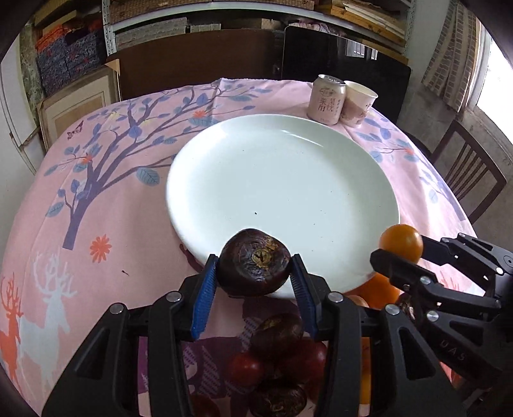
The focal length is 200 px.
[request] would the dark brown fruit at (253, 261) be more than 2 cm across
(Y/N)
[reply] Y.
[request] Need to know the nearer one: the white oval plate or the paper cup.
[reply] white oval plate
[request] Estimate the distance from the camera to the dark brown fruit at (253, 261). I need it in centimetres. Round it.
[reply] 11
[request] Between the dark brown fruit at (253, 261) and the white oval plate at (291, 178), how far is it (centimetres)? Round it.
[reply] 15
